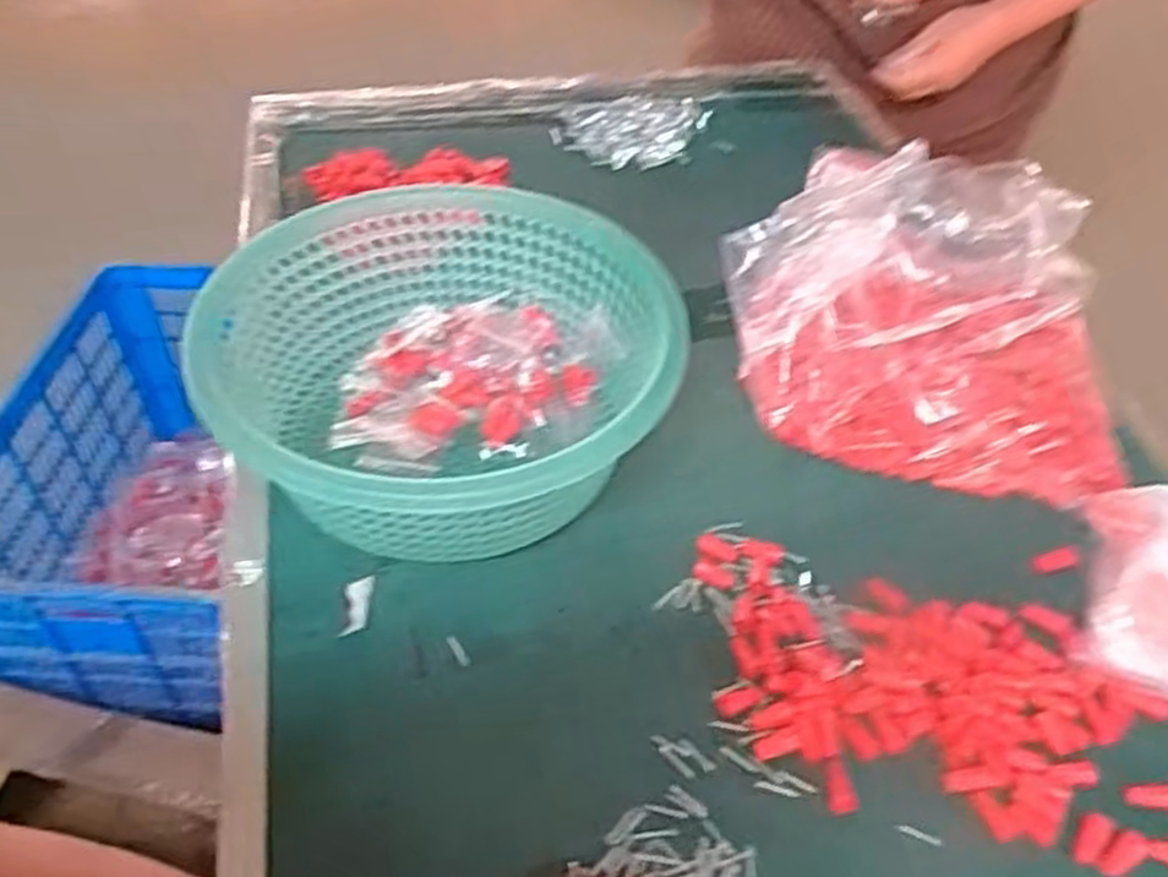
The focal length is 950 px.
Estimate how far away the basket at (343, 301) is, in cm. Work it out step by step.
Endpoints: (182, 365), (688, 365)
True size ~ 31.6 cm
Size in pixels = 688 - 182 = 506 px
Depth = focal length * true size / size in pixels = 950 * 31.6 / 506 = 59.3 cm
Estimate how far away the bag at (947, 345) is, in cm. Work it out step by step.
Endpoints: (725, 281), (1089, 281)
True size ~ 24.4 cm
Size in pixels = 1089 - 725 = 364 px
Depth = focal length * true size / size in pixels = 950 * 24.4 / 364 = 63.7 cm
